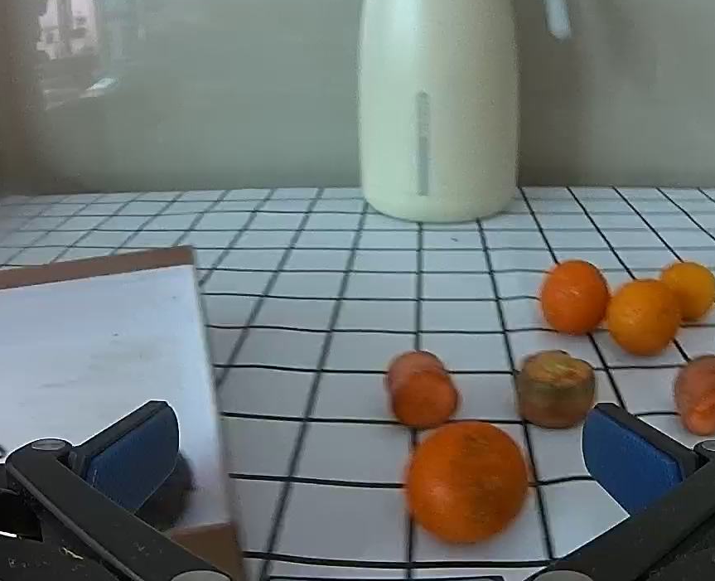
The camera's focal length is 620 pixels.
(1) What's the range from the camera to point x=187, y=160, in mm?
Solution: 636
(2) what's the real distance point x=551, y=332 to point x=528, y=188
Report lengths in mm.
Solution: 275
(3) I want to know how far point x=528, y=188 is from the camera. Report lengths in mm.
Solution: 568
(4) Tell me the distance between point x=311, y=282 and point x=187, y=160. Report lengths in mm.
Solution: 310
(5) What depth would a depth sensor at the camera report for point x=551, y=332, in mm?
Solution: 327
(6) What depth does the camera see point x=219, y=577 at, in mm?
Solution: 65
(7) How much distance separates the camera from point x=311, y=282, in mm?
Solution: 401
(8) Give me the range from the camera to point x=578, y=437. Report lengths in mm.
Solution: 246
